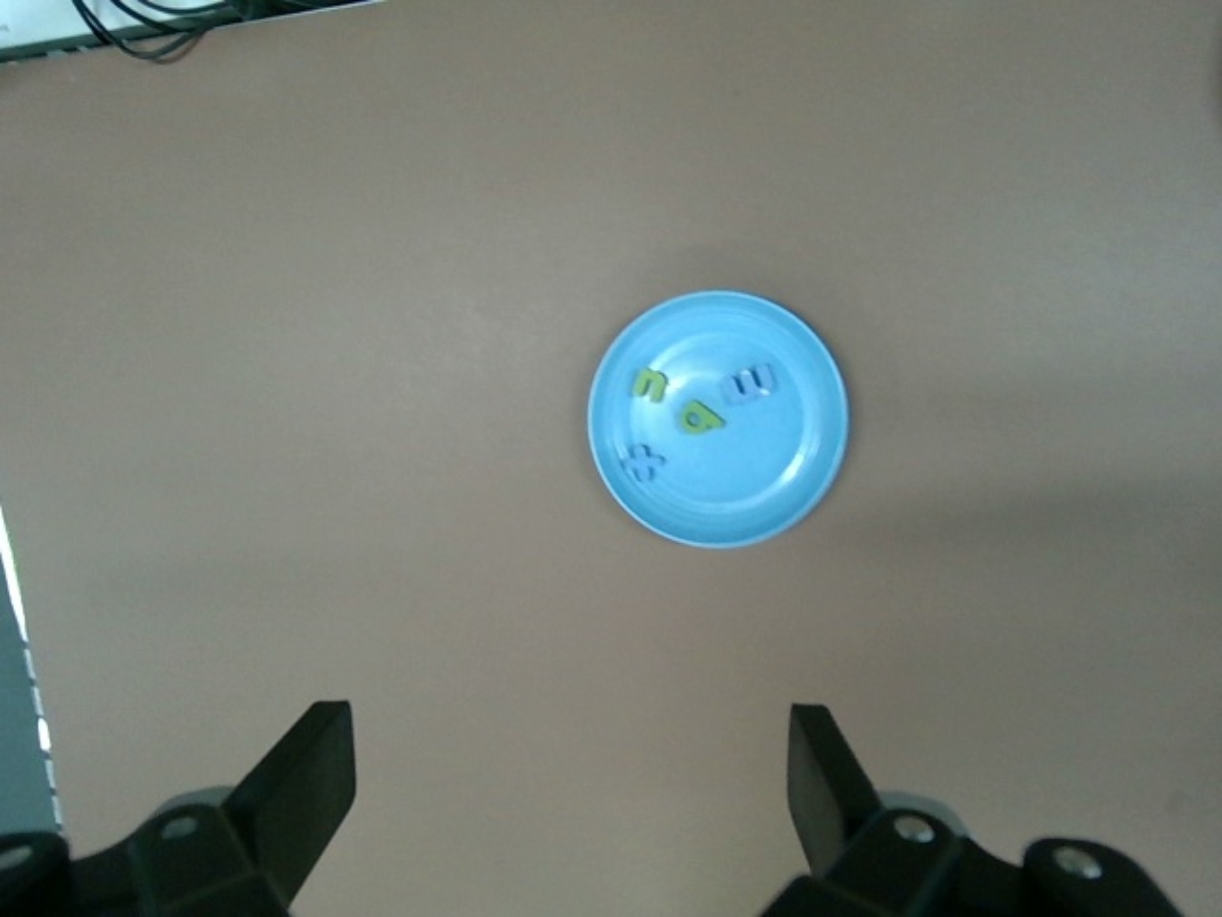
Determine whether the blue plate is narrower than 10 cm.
no
